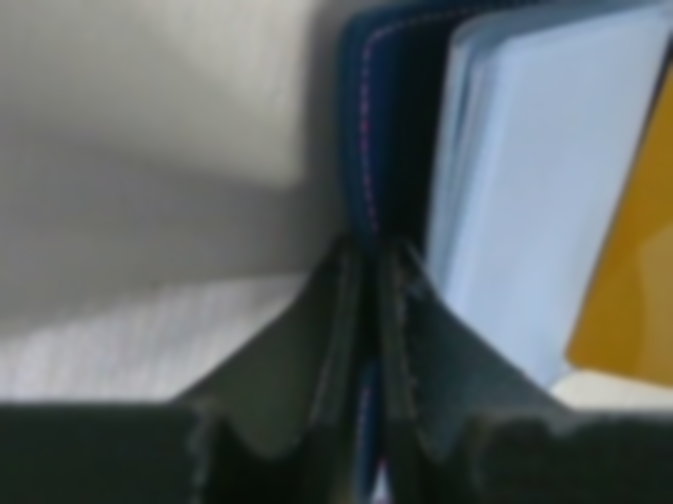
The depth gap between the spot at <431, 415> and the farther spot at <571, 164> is 8.1 cm.
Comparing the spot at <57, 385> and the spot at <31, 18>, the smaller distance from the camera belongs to the spot at <31, 18>.
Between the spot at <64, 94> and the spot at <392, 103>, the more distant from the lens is the spot at <392, 103>.
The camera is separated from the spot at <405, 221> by 14.9 cm.
